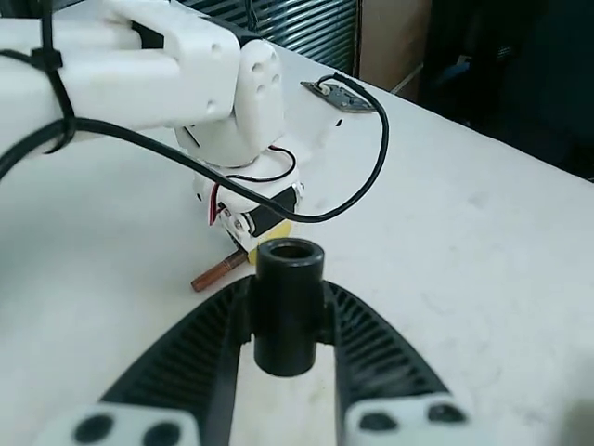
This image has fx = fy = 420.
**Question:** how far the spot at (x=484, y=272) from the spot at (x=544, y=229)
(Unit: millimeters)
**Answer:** Straight line: 80 millimeters.

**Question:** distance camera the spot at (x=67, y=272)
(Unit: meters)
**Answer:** 0.308 meters from the camera.

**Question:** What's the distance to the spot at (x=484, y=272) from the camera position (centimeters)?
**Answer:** Maybe 32.3 centimeters.

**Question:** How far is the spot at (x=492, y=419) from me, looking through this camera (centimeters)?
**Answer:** About 25.0 centimeters from the camera.

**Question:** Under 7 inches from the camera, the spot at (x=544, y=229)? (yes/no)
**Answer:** no

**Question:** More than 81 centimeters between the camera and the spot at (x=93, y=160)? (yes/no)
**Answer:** no

